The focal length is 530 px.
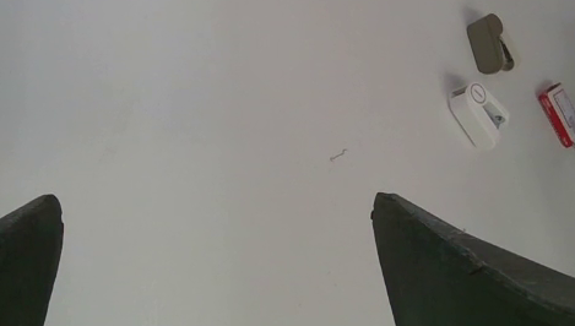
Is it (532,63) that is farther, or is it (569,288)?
(532,63)

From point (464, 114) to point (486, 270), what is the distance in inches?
19.04

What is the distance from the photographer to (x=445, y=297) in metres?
0.107

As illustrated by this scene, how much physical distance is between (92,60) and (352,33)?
256 millimetres

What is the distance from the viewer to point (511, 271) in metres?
0.094

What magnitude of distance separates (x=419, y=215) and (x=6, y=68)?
0.308 meters

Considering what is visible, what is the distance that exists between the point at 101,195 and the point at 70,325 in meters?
0.085

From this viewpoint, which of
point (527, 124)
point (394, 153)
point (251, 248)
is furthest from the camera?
point (527, 124)

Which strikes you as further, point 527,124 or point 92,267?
point 527,124

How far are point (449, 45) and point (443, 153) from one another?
0.425 ft

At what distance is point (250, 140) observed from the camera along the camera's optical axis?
0.422m

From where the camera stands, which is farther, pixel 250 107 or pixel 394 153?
pixel 394 153

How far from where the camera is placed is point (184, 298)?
36.2cm

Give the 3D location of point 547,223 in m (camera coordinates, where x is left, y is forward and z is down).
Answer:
(-0.275, 0.603, 0.064)

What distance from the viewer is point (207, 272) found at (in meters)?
0.376

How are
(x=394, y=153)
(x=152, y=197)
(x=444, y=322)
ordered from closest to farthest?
(x=444, y=322) < (x=152, y=197) < (x=394, y=153)

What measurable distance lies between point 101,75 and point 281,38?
0.168 m

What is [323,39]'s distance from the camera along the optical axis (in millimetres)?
491

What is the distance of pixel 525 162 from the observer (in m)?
0.609

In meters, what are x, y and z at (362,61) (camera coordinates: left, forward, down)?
(-0.069, 0.512, -0.097)

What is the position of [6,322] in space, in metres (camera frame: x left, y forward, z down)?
(0.058, 0.104, 0.033)

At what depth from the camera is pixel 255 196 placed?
41.3cm

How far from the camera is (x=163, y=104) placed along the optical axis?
388mm
